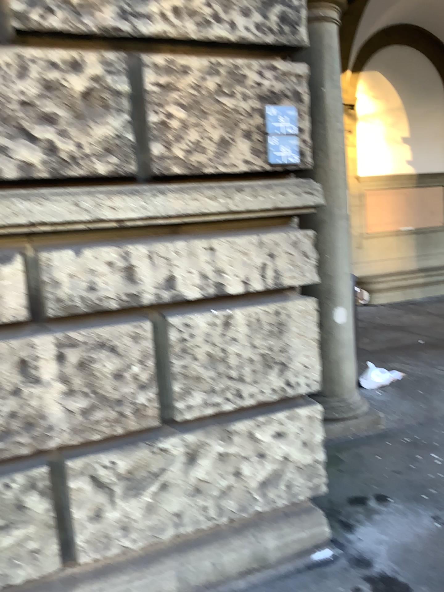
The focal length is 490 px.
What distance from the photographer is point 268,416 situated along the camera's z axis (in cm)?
221

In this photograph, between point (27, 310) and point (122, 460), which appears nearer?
point (27, 310)

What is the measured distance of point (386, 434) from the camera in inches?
141

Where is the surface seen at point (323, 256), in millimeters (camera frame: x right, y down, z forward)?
(732, -234, 3486)

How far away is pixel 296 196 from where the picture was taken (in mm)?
2105

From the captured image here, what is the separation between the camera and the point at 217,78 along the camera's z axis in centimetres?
197

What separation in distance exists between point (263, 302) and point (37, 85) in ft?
4.06

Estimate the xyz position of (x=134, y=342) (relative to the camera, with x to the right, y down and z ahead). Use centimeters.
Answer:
(-35, 21, 195)

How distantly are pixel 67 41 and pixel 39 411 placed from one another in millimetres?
1380

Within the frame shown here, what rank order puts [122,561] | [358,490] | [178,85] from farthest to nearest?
1. [358,490]
2. [122,561]
3. [178,85]

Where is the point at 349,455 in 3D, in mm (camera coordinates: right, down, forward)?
(861, 1116, 3289)

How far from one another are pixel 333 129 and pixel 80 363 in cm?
243

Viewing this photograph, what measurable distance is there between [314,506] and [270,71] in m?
2.18

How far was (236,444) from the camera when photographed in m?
2.16

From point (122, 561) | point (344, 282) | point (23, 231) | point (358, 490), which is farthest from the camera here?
point (344, 282)

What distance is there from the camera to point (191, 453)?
82.3 inches

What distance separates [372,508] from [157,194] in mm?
2051

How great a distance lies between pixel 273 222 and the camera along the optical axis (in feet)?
7.13

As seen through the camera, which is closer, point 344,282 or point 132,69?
point 132,69

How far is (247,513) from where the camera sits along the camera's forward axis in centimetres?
222

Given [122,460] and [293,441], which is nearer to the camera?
[122,460]

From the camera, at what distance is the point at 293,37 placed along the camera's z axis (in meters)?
2.10

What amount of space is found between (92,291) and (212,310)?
52cm
